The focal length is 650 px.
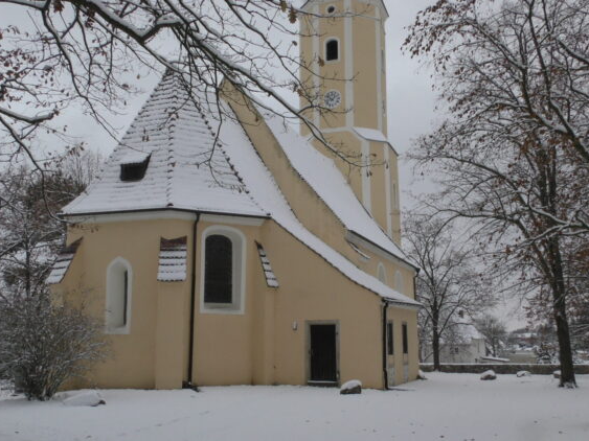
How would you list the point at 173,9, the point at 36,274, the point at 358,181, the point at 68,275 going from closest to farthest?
1. the point at 173,9
2. the point at 68,275
3. the point at 36,274
4. the point at 358,181

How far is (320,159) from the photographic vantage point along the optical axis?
1161 inches

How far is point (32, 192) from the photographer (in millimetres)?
13500

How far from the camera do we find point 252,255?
1832cm

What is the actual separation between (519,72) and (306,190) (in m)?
10.3

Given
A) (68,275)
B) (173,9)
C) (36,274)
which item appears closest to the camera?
(173,9)

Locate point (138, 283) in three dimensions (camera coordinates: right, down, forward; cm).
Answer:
(-410, 167, 1713)

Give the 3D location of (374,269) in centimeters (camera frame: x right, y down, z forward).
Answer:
(301, 184, 2456)

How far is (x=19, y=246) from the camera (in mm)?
26298

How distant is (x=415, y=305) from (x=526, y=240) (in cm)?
1146

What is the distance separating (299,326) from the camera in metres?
18.0

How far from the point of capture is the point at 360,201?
30530mm

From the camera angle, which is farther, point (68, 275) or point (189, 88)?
point (68, 275)

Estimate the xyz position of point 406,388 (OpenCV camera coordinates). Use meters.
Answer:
(3.34, 5.01, 19.37)

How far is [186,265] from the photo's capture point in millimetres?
17032

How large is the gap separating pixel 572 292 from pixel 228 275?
10.6 metres

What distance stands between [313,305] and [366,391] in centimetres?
281

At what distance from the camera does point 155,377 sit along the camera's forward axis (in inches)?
636

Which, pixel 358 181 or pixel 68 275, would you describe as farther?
pixel 358 181

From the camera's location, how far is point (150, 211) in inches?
676

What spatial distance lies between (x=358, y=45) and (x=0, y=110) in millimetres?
23755

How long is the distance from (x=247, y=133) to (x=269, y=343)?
8147 mm

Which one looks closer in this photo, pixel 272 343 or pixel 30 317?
pixel 30 317
